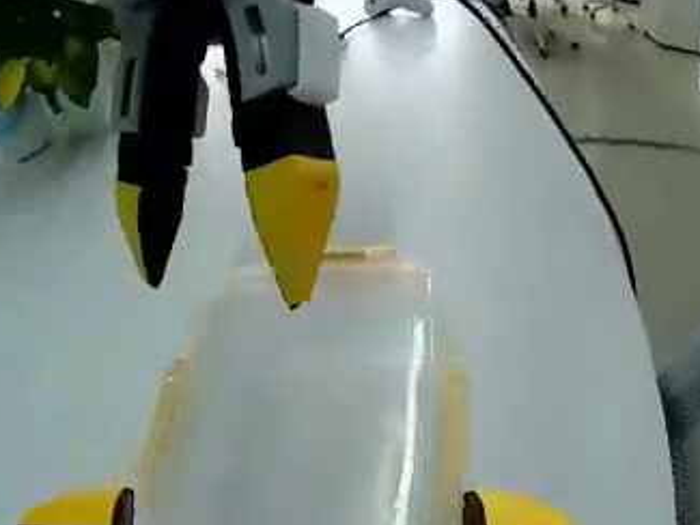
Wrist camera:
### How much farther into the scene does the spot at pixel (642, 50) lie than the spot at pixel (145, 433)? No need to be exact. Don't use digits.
Two thousand one hundred forty-six millimetres

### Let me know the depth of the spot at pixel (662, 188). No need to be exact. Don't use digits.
One thousand four hundred fifty-nine millimetres

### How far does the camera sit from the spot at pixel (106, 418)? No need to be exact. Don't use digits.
Two hundred forty-two millimetres

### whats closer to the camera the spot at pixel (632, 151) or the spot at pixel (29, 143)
The spot at pixel (29, 143)

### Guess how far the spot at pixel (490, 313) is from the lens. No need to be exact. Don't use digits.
Two hundred sixty-four millimetres

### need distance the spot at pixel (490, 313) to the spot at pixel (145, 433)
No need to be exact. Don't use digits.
Two hundred seventeen millimetres

